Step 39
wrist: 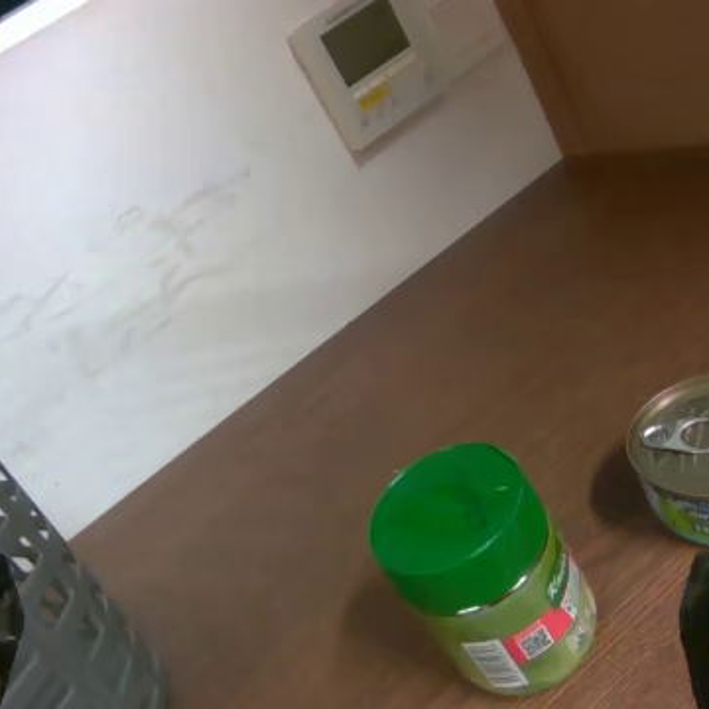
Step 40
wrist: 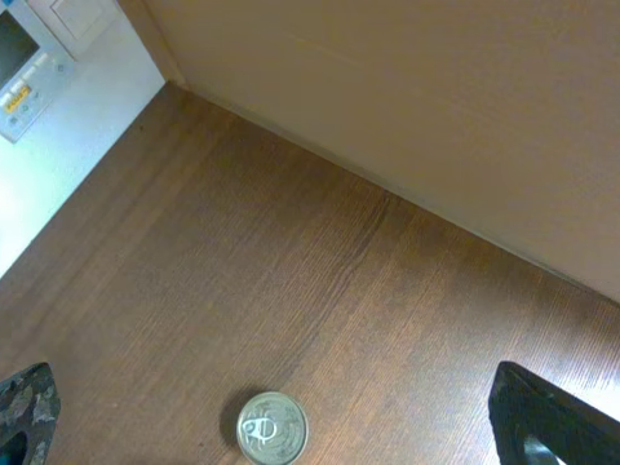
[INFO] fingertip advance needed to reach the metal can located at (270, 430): 9.6 inches
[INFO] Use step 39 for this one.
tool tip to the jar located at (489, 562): 5.6 inches
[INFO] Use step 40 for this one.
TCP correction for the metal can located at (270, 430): left by 0.3 inches / down by 12.0 inches
